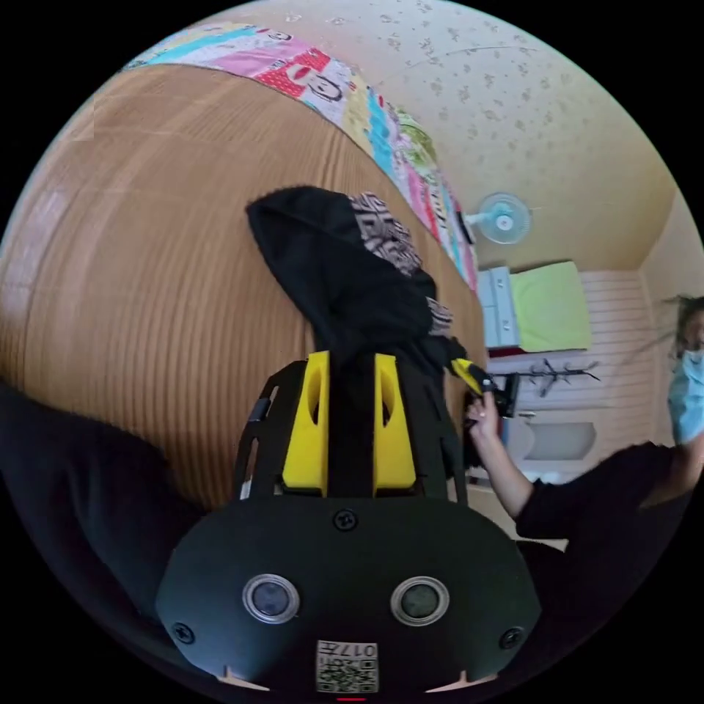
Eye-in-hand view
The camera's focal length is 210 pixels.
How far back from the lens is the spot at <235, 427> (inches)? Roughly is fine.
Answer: 6 in
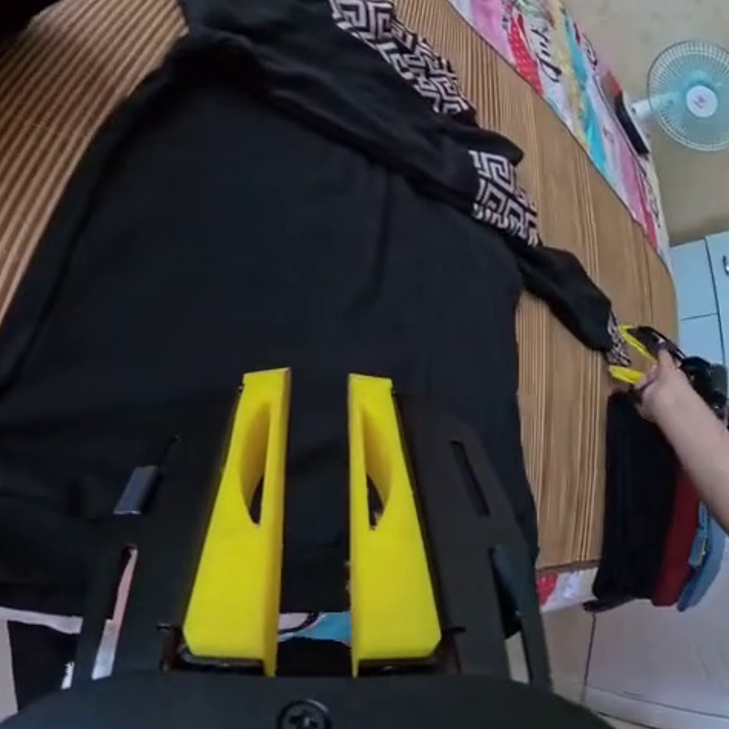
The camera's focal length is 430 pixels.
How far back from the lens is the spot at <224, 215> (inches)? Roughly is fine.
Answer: 10 in
